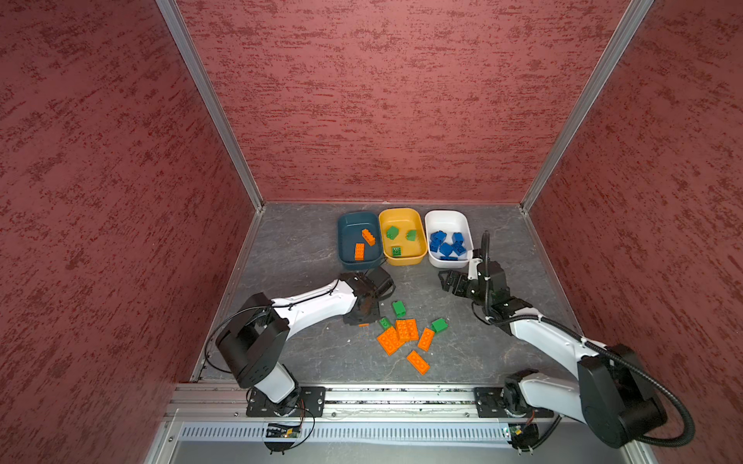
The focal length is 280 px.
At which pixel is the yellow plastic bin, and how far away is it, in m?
(404, 242), 1.110 m
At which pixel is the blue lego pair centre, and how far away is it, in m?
(436, 239), 1.049 m
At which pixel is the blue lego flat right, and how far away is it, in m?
(434, 243), 1.066 m
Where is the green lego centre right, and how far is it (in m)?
(399, 309), 0.905 m
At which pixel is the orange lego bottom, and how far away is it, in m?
(414, 357), 0.831 m
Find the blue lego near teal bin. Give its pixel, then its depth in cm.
(446, 249), 107.0 cm
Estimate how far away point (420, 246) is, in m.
1.082
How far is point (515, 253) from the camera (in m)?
1.083
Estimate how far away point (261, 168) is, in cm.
113.2
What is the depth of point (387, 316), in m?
0.920
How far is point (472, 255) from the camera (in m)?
0.819
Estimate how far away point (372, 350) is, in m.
0.852
